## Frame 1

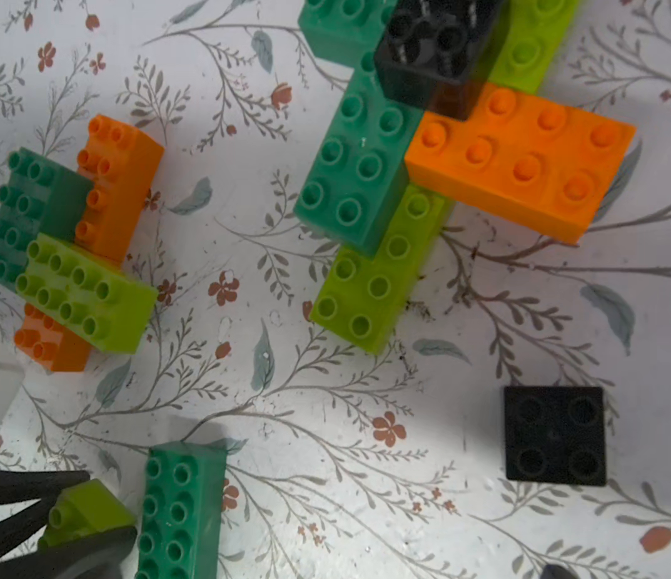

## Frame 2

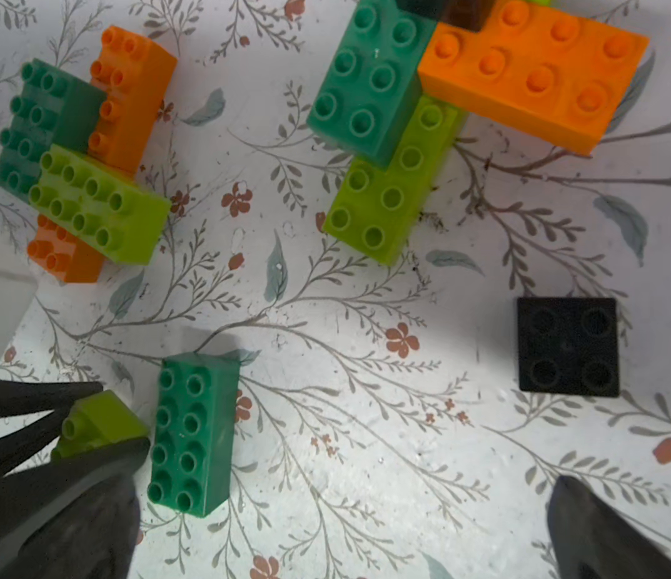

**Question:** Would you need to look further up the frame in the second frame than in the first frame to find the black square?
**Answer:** yes

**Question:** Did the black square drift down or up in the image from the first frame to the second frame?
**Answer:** up

